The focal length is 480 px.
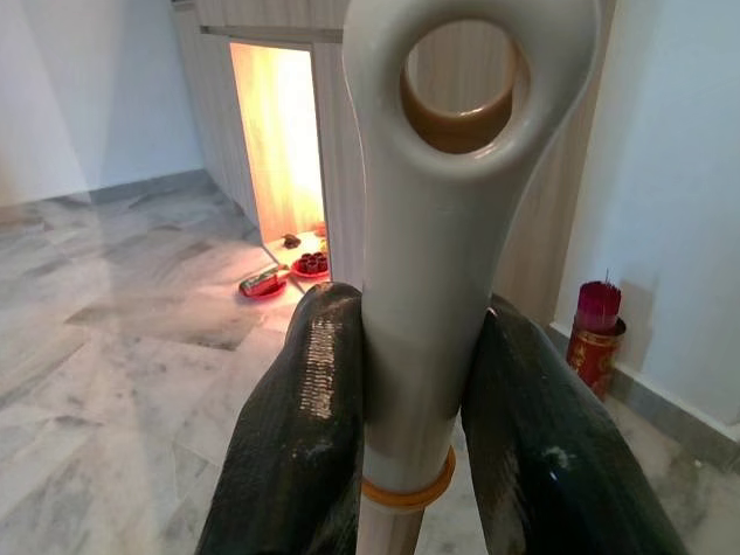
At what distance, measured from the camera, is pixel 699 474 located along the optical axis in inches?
35.77

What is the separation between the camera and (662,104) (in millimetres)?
829

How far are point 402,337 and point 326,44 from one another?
0.958m

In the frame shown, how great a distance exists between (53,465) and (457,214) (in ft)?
3.938

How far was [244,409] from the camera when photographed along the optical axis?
0.225 feet

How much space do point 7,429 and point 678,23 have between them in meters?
1.549

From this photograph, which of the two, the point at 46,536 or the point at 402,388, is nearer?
the point at 402,388

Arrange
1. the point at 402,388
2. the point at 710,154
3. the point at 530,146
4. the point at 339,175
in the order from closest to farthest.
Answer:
the point at 530,146, the point at 402,388, the point at 710,154, the point at 339,175

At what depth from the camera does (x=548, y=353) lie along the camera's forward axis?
0.076 metres

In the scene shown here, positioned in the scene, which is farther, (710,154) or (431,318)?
(710,154)

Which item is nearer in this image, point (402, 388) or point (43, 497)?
point (402, 388)

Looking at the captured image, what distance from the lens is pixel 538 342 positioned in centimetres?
7.8

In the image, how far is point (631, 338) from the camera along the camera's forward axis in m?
1.008

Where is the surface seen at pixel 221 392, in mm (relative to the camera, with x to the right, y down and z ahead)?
(-355, 274, 1147)

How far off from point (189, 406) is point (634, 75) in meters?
1.147

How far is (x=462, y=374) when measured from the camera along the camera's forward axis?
0.262 feet

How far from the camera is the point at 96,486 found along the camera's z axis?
0.941m

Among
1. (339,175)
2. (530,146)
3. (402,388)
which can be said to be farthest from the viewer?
(339,175)

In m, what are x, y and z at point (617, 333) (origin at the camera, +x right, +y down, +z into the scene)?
(0.493, 0.112, 0.939)

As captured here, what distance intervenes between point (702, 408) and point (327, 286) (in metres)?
1.083

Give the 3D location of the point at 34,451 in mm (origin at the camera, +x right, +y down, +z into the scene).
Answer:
(-709, 368, 1018)

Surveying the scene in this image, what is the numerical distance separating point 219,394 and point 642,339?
0.951 metres

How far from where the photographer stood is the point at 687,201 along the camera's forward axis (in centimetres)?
83.3
